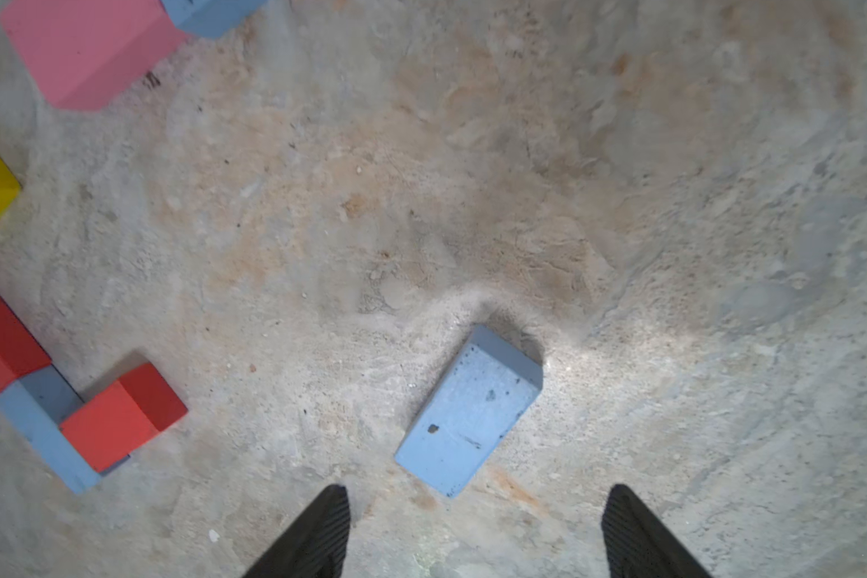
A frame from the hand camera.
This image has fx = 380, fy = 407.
**Question:** Looking at this frame, how far are the fingertips from the blue block at pixel (x=487, y=390), in mm? Return JSON.
**Answer:** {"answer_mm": 39}

**Question:** Looking at this frame, how far are the fingertips from the pink block at pixel (x=88, y=26), in mm? Return JSON.
**Answer:** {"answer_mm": 176}

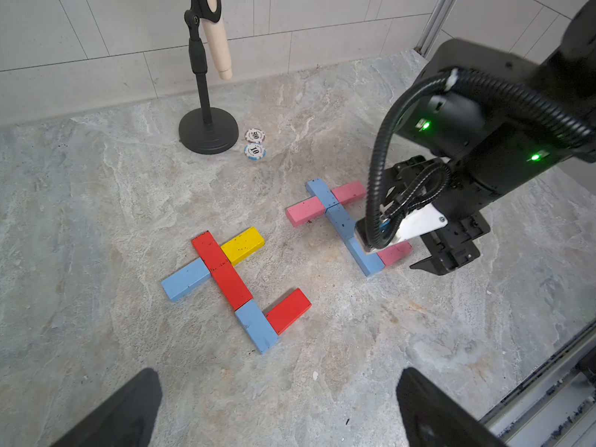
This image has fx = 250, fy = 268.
**Question:** Looking at this frame, how far are the fingertips from the pink crossbar block at pixel (x=306, y=210), in mm? Return JSON.
**Answer:** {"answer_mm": 333}

**Question:** Looking at this frame, how far are the fingertips from the red block at pixel (x=286, y=312), in mm? Return JSON.
**Answer:** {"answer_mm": 242}

